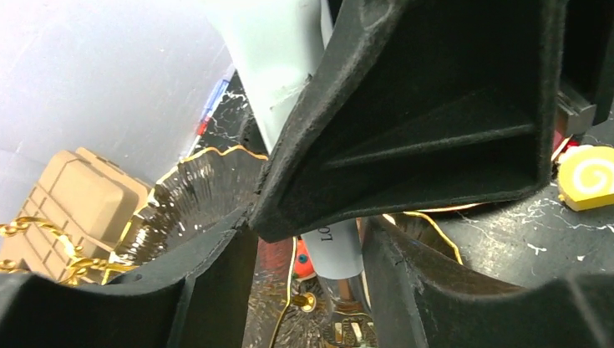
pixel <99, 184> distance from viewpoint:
40 centimeters
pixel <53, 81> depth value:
53 centimeters
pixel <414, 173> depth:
10 centimeters
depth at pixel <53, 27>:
52 centimeters
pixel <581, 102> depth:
8 centimeters
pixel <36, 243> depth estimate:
42 centimeters
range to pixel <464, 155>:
9 centimeters
